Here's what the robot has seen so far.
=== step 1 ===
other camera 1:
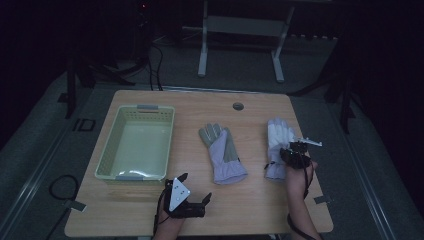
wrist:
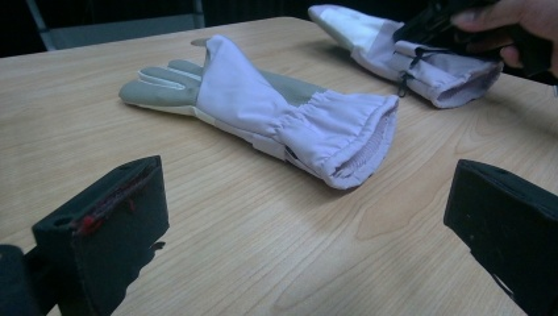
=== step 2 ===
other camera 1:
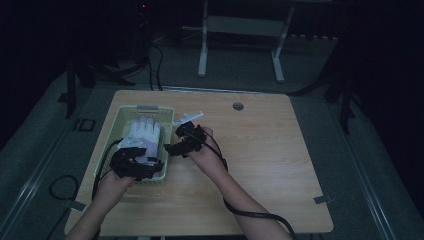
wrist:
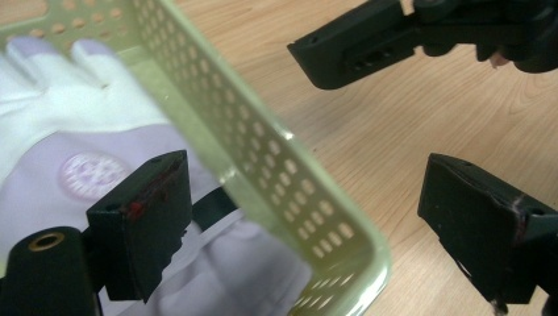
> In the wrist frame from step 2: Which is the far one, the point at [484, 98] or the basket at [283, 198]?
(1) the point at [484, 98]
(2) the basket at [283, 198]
1
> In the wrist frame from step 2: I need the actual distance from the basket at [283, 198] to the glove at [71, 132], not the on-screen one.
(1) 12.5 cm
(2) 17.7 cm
1
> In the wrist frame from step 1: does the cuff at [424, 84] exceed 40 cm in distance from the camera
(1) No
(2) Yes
1
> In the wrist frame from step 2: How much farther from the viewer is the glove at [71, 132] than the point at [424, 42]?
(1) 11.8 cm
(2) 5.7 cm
2
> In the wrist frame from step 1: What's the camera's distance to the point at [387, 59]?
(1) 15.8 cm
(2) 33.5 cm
2
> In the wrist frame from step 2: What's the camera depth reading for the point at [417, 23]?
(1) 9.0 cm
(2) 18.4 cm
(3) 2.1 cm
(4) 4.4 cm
1
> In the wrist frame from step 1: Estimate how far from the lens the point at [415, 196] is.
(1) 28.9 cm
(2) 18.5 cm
2
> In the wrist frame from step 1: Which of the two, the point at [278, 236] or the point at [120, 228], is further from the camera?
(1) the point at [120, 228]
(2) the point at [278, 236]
2
